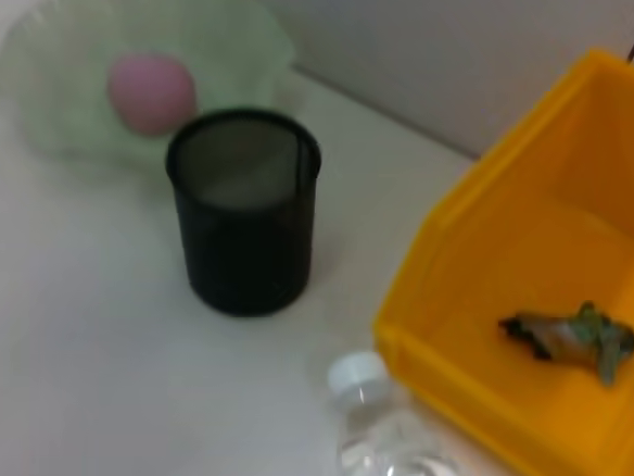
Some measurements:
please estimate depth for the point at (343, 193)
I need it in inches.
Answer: It's about 18.9 inches away.
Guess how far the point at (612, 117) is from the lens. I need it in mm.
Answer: It's roughly 419 millimetres from the lens.
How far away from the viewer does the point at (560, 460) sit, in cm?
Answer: That's 30.5 centimetres.
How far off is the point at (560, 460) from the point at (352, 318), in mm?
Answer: approx 147 millimetres
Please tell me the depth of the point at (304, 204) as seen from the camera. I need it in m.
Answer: 0.349 metres from the camera.
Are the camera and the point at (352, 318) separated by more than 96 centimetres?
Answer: no
